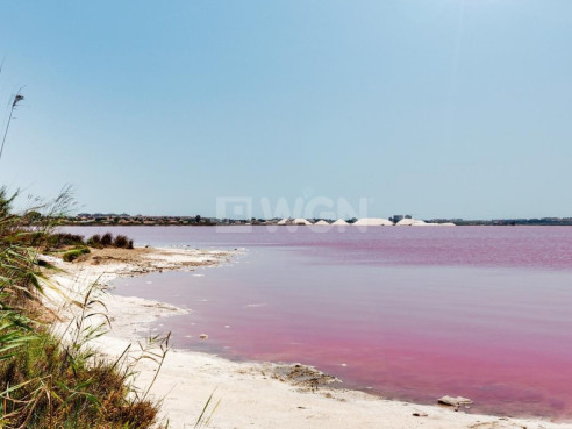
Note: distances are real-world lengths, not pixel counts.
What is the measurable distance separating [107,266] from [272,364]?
2054cm

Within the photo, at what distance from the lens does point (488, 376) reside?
380 inches

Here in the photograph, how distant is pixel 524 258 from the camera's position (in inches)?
1699

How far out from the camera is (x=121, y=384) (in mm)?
5767

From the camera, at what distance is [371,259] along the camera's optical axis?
4107 centimetres

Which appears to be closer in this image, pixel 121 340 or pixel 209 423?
pixel 209 423

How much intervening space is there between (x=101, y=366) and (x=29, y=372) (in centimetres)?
123

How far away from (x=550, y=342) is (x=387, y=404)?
6.54 m

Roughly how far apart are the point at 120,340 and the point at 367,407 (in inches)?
235

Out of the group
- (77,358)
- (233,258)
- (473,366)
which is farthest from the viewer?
(233,258)

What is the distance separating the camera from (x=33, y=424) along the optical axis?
4.37 meters

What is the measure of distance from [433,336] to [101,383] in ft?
30.4

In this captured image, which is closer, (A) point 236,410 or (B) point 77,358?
(B) point 77,358

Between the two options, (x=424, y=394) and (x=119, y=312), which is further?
(x=119, y=312)

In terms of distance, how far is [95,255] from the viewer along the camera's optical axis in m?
32.4

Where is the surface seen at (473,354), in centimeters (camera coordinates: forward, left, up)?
(1116, -406, -302)

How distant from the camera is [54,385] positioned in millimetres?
4981

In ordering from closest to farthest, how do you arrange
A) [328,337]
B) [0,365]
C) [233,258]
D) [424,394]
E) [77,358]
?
[0,365] < [77,358] < [424,394] < [328,337] < [233,258]

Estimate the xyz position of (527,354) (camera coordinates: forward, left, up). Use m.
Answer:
(11.16, -5.22, -3.02)

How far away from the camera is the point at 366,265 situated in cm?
3484

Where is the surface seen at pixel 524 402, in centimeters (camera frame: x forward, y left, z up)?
(810, -375, -296)

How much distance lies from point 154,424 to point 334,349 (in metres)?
6.49

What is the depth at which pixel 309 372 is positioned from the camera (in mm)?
9547
